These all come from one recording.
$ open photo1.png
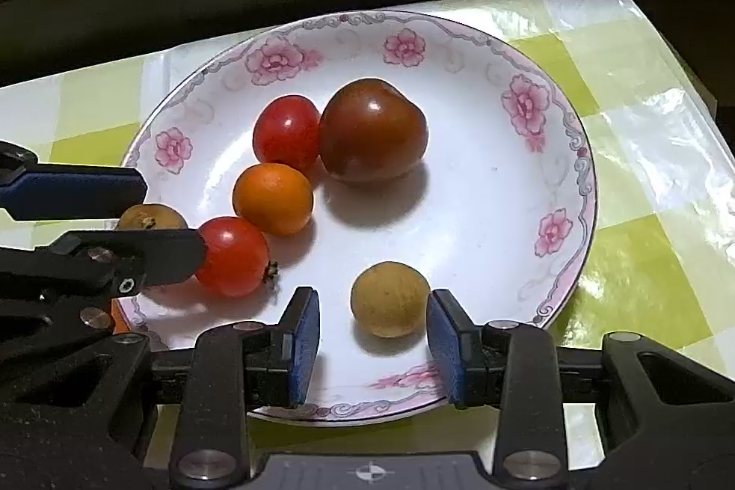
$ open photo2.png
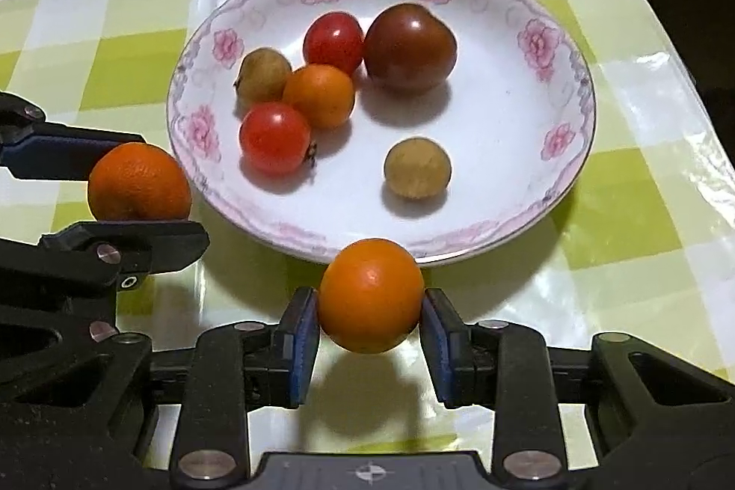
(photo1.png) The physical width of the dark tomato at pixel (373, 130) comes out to 4.1 cm.
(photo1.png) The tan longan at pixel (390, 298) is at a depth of 15.9 cm.
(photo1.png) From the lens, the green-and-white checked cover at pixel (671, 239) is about 19.4 cm away.
